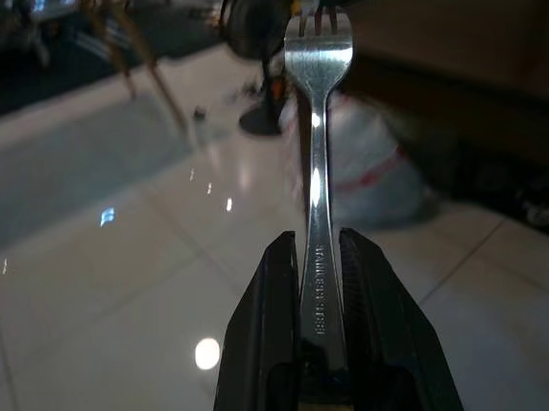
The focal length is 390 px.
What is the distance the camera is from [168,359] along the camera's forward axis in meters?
0.883

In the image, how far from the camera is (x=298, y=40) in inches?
5.48

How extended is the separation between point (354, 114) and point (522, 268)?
0.575 metres

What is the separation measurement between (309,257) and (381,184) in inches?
41.51

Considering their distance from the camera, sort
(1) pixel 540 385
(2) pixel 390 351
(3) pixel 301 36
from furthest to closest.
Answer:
(1) pixel 540 385 → (3) pixel 301 36 → (2) pixel 390 351

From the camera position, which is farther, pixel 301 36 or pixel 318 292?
pixel 301 36

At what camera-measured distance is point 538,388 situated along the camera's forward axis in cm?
80.5

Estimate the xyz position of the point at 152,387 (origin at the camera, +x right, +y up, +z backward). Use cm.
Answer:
(-25.9, -38.6, -84.5)

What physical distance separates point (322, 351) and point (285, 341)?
0.019 metres

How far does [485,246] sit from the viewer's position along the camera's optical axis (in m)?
1.051

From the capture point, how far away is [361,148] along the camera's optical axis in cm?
106.1

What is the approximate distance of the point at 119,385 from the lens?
856 millimetres

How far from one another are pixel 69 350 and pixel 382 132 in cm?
96.0

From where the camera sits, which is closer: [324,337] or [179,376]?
[324,337]

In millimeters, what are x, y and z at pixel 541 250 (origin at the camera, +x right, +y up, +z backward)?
(692, -116, -1025)

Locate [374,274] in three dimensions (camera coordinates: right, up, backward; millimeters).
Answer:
(21, -15, -85)

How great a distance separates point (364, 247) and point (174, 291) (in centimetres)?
99.6

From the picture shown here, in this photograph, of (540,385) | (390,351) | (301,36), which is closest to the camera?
(390,351)

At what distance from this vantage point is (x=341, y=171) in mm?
1078

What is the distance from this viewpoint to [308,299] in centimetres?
9.0

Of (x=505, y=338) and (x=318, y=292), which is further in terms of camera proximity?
(x=505, y=338)

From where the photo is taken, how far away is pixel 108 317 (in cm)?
97.9
